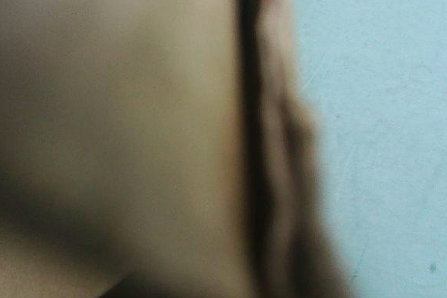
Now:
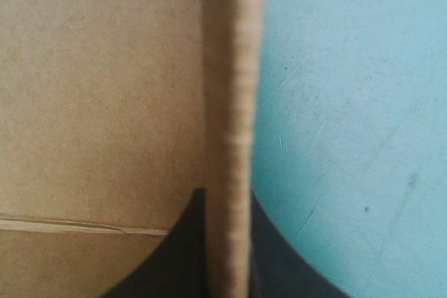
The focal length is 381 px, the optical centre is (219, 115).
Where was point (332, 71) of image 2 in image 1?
[355, 83]
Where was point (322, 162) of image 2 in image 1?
[357, 203]
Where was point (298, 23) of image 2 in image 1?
[305, 31]
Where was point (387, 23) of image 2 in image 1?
[414, 23]
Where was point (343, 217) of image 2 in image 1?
[401, 282]
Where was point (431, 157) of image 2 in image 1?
out of view
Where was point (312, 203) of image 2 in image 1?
[351, 264]
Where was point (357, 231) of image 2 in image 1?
out of view
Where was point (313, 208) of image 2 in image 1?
[355, 272]
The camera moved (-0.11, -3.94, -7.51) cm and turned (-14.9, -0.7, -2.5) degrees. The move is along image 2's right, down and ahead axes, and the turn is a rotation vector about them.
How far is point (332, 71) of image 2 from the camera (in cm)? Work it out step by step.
Match in image 1: (355, 83)
Lens distortion: small
Corrected for the turn = (355, 83) rotated by (14.9, 0.7, 2.5) degrees = (372, -15)
Disparity in y = -15 - 71 = -86 px
Pixels from centre = -15 - 115 = -130 px
Depth = (focal length * move down - pixels from centre * move ahead) / disparity = (381 * (-3.94) - (-130) * (-7.51)) / (-86) = (-1501.14 - 976.3) / (-86) = -2477.44 / (-86) = 28.8 cm
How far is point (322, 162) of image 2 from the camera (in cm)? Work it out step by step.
Match in image 1: (357, 203)
Lens distortion: small
Corrected for the turn = (357, 203) rotated by (14.9, 0.7, 2.5) degrees = (357, 108)
Disparity in y = 108 - 162 = -54 px
Pixels from centre = 108 - 115 = -7 px
Depth = (focal length * move down - pixels from centre * move ahead) / disparity = (381 * (-3.94) - (-7) * (-7.51)) / (-54) = (-1501.14 - 52.57) / (-54) = -1553.71 / (-54) = 28.8 cm
